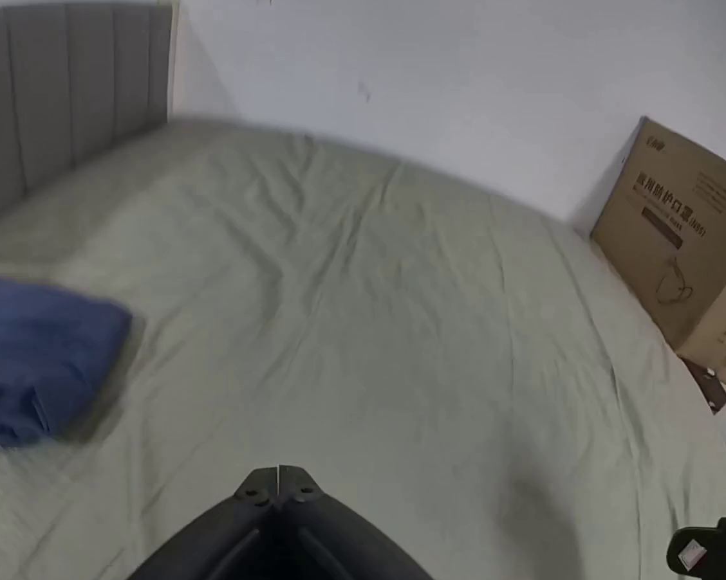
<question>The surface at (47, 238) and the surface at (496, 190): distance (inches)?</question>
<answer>Approx. 47.3 in</answer>
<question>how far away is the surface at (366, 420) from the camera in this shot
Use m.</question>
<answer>Approx. 0.324 m</answer>
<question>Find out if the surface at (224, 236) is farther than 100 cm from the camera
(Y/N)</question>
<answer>N</answer>
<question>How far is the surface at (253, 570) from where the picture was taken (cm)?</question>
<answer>Approx. 6.7 cm</answer>
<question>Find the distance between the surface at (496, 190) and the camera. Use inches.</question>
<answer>Approx. 45.6 in</answer>
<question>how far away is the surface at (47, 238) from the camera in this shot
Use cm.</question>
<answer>Approx. 37.5 cm</answer>
